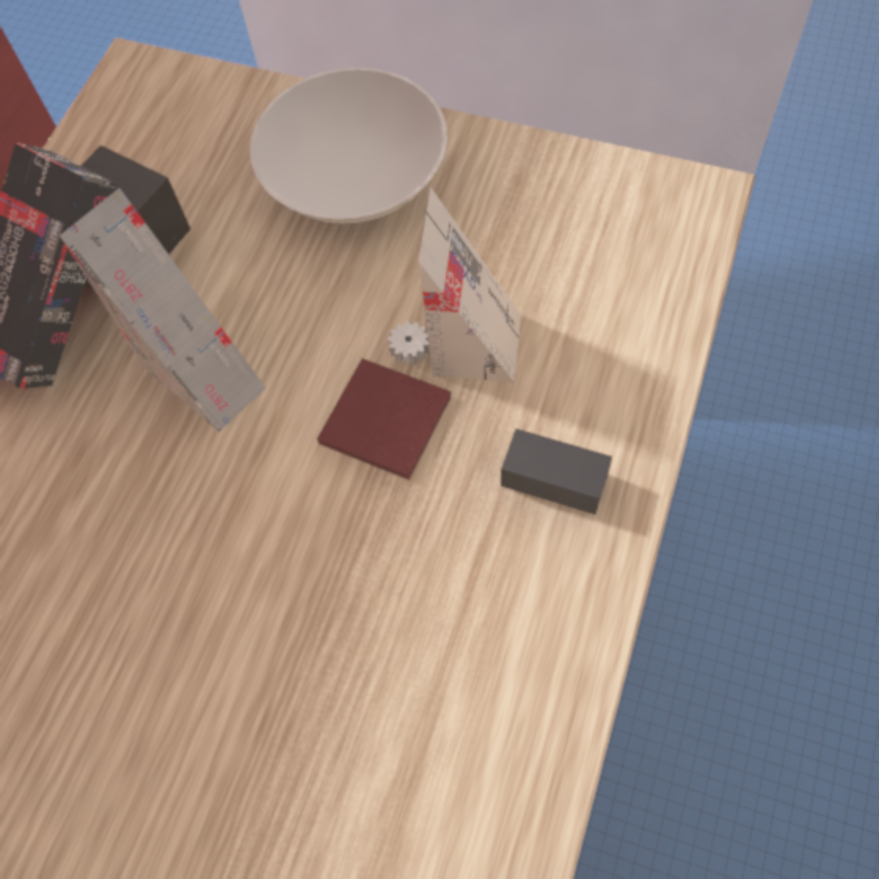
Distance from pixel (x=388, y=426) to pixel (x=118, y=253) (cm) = 20.9 centimetres
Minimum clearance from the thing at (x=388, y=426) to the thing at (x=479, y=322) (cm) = 1.1 centimetres
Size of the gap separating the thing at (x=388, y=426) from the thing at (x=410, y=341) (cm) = 1.1 centimetres
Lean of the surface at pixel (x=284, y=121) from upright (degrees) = 35°
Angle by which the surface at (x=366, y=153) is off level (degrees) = 0°
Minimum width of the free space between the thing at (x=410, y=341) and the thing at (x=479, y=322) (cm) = 0.5 centimetres
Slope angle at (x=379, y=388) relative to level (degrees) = 0°
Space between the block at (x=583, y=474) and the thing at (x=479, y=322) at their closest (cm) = 5.1 centimetres
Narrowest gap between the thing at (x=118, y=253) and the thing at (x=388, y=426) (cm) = 5.6 centimetres
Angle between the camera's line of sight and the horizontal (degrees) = 64°
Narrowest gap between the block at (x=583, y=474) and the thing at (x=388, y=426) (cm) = 5.7 centimetres
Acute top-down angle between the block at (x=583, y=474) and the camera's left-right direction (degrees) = 20°
